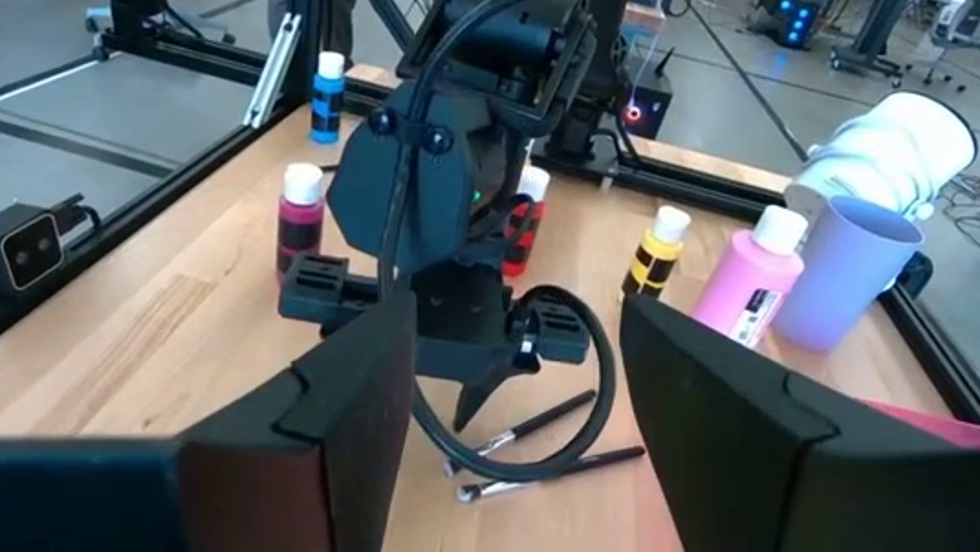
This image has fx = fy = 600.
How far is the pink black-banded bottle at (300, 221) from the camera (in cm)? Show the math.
Real size ≈ 3.2 cm
Edges: (278, 220), (322, 222)
Size in pixels = √((322 - 278)² + (222 - 220)²) = 44 px
Distance = focal length × real size / size in pixels = 600 × 3.2 / 44 = 43.6 cm
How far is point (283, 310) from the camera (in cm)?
32.9
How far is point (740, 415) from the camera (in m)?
0.068
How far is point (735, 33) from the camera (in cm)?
535.8
